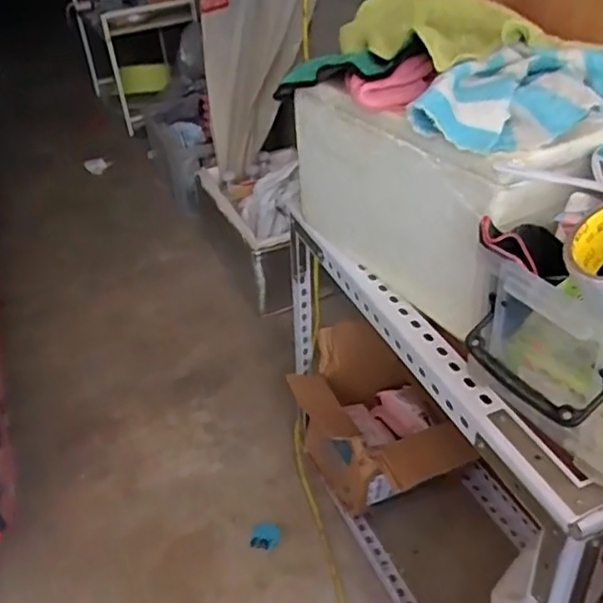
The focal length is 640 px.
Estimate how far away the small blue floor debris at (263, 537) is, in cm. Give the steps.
Endpoints: (250, 536), (281, 536)
Real size: about 5.3 cm
Size in pixels = 281 - 250 = 31 px
Depth = focal length * real size / size in pixels = 640 * 5.3 / 31 = 109.4 cm
